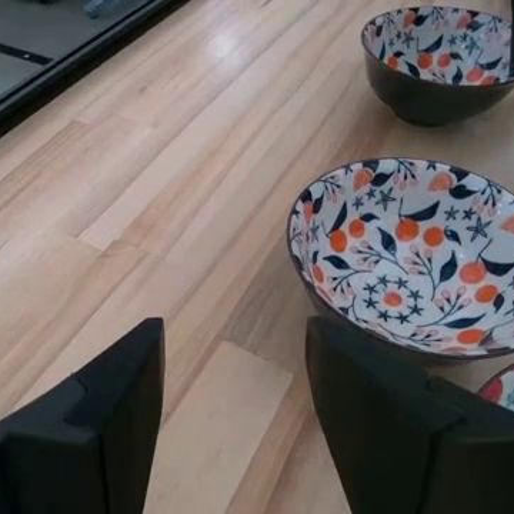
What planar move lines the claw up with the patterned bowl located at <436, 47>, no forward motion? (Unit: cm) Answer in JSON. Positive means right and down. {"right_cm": 18.5, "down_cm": -9.2}
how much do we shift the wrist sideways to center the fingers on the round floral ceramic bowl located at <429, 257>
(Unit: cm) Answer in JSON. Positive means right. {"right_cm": 11.8}
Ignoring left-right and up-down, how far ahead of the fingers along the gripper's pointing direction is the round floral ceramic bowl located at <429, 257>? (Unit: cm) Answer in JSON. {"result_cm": 14.4}
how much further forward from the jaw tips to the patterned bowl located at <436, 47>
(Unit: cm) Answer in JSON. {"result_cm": 31.6}
